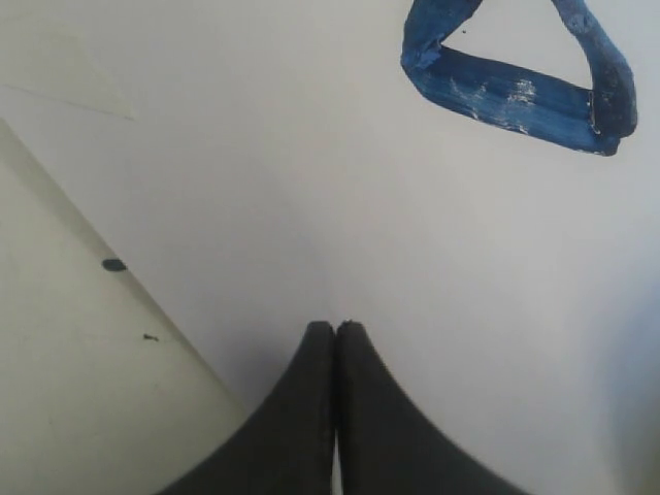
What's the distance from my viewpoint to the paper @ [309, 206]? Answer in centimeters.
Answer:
From where the picture was taken, the paper @ [309, 206] is about 13.7 cm away.
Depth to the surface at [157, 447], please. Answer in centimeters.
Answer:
The surface at [157, 447] lies at roughly 11.2 cm from the camera.
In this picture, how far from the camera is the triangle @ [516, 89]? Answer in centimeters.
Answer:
The triangle @ [516, 89] sits 18.2 cm from the camera.
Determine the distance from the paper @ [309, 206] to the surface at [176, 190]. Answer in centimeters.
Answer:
The paper @ [309, 206] and the surface at [176, 190] sit about 3.5 cm from each other.
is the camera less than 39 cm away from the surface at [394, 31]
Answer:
yep
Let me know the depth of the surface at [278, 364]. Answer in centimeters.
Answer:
The range from the camera to the surface at [278, 364] is 12.6 cm.
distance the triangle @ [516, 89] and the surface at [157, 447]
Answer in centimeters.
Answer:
The 3D distance between the triangle @ [516, 89] and the surface at [157, 447] comes to 15.9 cm.
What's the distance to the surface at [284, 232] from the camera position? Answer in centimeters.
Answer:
The estimated depth of the surface at [284, 232] from the camera is 13.2 cm.
